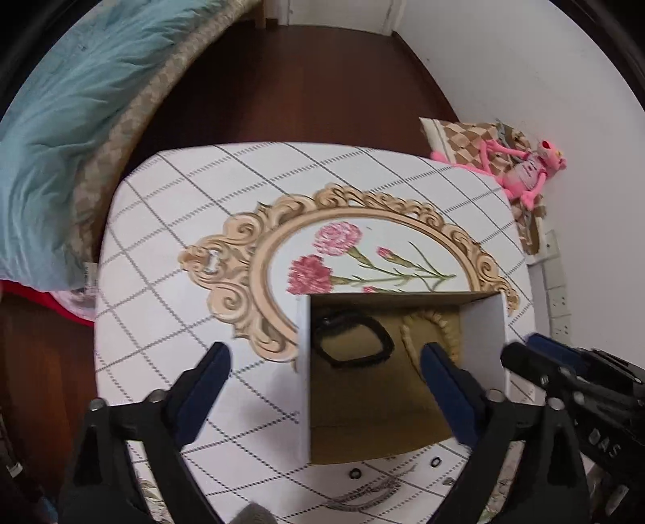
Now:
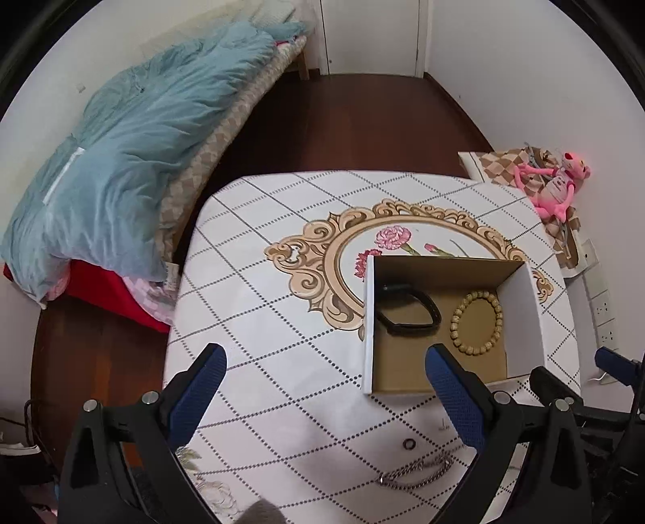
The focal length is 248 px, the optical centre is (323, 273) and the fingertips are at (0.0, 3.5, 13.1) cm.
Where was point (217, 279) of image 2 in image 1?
[130, 295]
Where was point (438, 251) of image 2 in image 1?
[394, 258]
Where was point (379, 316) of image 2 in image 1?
[318, 350]
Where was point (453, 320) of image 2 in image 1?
[407, 347]
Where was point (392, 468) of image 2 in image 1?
[340, 494]
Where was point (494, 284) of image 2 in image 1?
[457, 303]
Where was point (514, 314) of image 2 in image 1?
[478, 343]
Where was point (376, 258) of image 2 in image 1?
[313, 293]
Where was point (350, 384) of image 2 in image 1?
[287, 421]
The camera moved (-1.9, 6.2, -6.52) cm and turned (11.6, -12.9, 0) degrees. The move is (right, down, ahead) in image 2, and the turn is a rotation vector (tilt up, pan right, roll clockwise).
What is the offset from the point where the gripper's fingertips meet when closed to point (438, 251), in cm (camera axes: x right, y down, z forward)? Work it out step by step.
Same point in image 1: (394, 258)
Lens distortion: small
Without the rotation = (394, 258) rotated by (-11.6, 12.9, 0) degrees = (461, 310)
Parallax in y = 310 - 251 = 59 px
Pixels from centre = 310 - 273 = 37 px
Depth = (focal length * move down - pixels from centre * move ahead) / parallax = (248 * 6.2 - 37 * (-6.52)) / 59 = (1537.6 - (-241.24)) / 59 = 1778.84 / 59 = 30.1 cm
Right of the camera: about 15.1 cm
Down from the camera: about -2.9 cm
Offset = (right, down, depth) - fingertips = (15.1, -2.9, 30.1) - (0.0, 3.5, 13.1) = (15.1, -6.4, 17.0) cm
Between the fingers? no
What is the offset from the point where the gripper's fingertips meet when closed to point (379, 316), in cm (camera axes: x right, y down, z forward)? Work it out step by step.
Same point in image 1: (318, 350)
Lens distortion: small
Without the rotation = (318, 350) rotated by (-11.6, 12.9, 0) degrees = (377, 412)
Parallax in y = 412 - 316 = 96 px
Pixels from centre = 412 - 273 = 139 px
Depth = (focal length * move down - pixels from centre * move ahead) / parallax = (248 * 6.2 - 139 * (-6.52)) / 96 = (1537.6 - (-906.28)) / 96 = 2443.88 / 96 = 25.5 cm
Right of the camera: about 5.9 cm
Down from the camera: about 4.5 cm
Offset = (right, down, depth) - fingertips = (5.9, 4.5, 25.5) - (0.0, 3.5, 13.1) = (5.9, 1.0, 12.4) cm
Between the fingers? no
